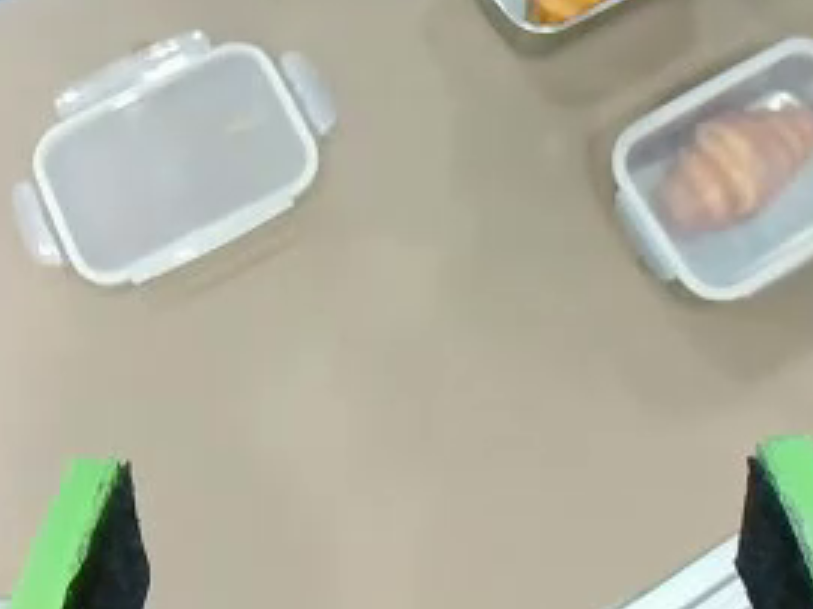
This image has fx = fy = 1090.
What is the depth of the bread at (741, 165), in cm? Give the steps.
True size ≈ 6.6 cm
Opposite edges: (718, 119), (760, 204)
Size in pixels = √((760 − 718)² + (204 − 119)²) = 95 px
Distance from the camera = focal length × true size / size in pixels = 1090 × 6.6 / 95 = 75.7 cm
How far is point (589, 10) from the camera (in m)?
0.763
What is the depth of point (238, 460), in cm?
67.9
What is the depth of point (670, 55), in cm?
79.3
